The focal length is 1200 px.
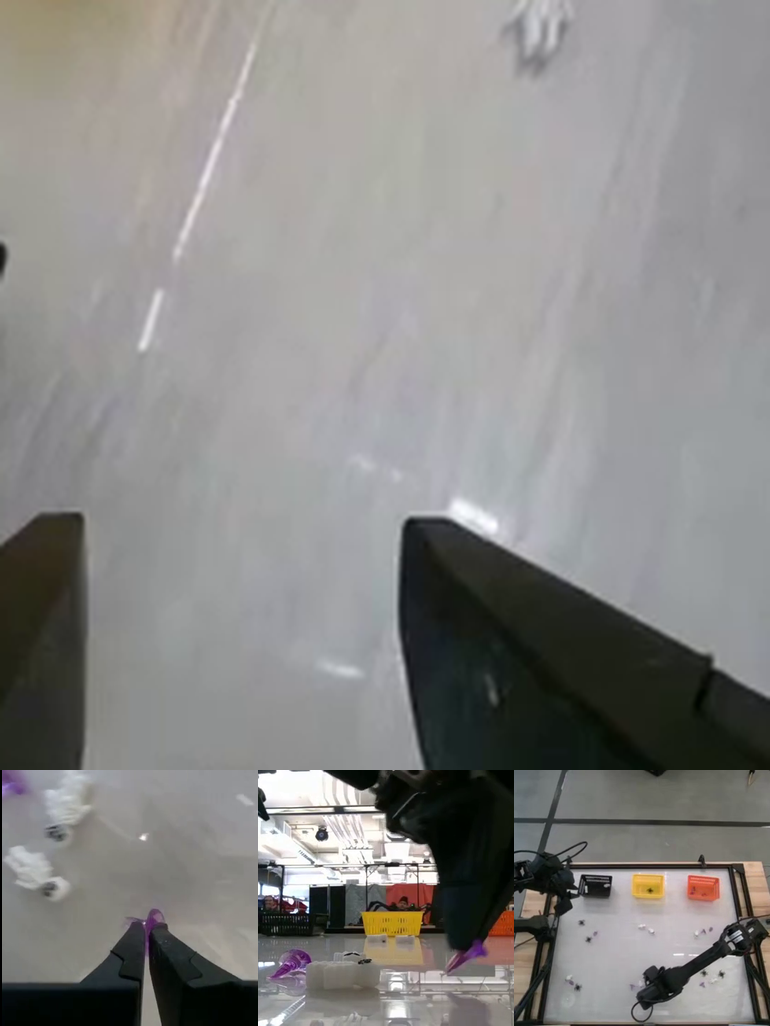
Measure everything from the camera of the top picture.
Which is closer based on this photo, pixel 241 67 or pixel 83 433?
pixel 83 433

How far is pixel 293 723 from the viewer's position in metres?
0.35

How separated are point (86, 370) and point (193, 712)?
109 millimetres

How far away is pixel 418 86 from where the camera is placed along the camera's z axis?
40.6 cm

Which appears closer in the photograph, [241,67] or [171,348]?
[171,348]

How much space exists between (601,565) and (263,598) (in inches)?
4.00

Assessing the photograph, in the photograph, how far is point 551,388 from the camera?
388mm

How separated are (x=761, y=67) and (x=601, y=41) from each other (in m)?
0.05

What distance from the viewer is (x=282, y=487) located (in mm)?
366

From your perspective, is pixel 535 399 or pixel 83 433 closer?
pixel 83 433

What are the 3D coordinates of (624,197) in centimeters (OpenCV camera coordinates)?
(7.5, -6.1, 40.8)

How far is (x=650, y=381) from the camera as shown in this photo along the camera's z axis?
394 millimetres

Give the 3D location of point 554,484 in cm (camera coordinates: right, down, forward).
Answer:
(4.9, 3.0, 38.1)

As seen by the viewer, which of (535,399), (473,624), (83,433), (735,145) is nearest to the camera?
(473,624)

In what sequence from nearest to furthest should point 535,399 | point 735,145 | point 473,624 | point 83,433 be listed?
point 473,624 < point 83,433 < point 535,399 < point 735,145

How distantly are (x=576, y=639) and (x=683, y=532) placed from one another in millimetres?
310

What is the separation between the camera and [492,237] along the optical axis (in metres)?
0.40

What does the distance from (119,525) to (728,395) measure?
0.19m

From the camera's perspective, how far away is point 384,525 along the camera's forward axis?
369 millimetres

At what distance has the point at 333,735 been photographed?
351mm

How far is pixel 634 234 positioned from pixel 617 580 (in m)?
0.11

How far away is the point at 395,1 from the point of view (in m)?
0.41

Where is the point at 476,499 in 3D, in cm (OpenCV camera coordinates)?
(2.6, 3.5, 37.6)
